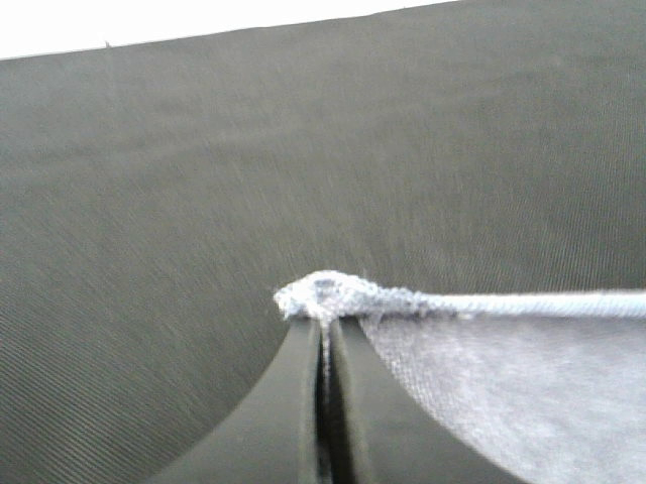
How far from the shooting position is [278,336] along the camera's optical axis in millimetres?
244

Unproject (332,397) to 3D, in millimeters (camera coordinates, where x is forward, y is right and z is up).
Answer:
(100, 2, -36)

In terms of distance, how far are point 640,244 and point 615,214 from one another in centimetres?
2.8

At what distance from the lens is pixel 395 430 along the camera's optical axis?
2.81 inches

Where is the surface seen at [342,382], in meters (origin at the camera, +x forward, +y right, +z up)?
(0.088, 0.004, -0.029)

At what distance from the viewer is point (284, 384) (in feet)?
0.278

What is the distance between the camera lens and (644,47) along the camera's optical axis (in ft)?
1.684

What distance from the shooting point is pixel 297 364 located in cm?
9.2

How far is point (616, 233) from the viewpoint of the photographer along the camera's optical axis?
0.295 m

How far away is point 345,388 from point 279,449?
0.070 feet

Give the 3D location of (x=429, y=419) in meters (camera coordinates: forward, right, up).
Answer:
(0.075, 0.016, -0.030)

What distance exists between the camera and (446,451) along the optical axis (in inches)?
2.59

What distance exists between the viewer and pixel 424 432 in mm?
71

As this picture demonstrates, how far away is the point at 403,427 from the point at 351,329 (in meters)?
0.035

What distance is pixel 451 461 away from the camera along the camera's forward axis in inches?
2.49
